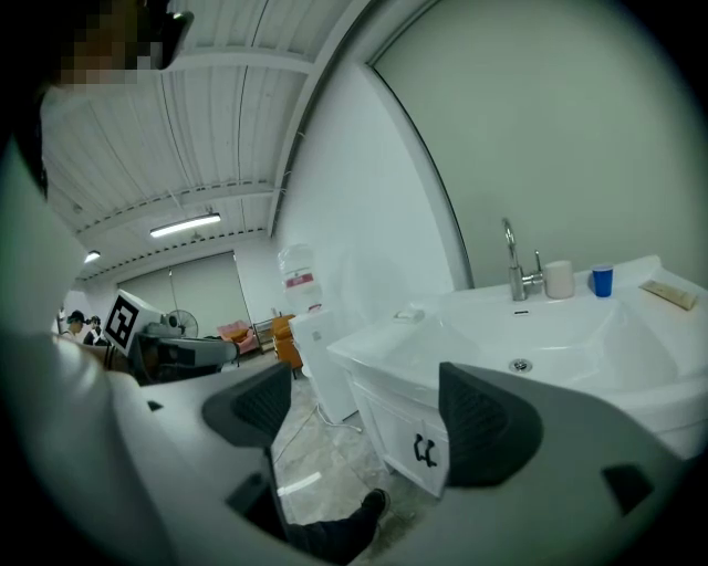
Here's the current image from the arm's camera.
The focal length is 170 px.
**Question:** Do you think the spot at pixel [315, 145] or the spot at pixel [206, 237] is closer to the camera?
**Answer:** The spot at pixel [315, 145].

**Question:** What's the spatial distance between the spot at pixel [339, 166] and the spot at pixel [206, 237]?
**Answer:** 4.1 m.

**Question:** which is deeper the spot at pixel [264, 349] or the spot at pixel [266, 253]
**Answer:** The spot at pixel [266, 253].

**Question:** which is nearer, the spot at pixel [243, 315] or the spot at pixel [339, 166]
**Answer:** The spot at pixel [339, 166].

**Question:** Please report the distance between the lens and the spot at pixel [345, 320].
**Answer:** 1.6 m.

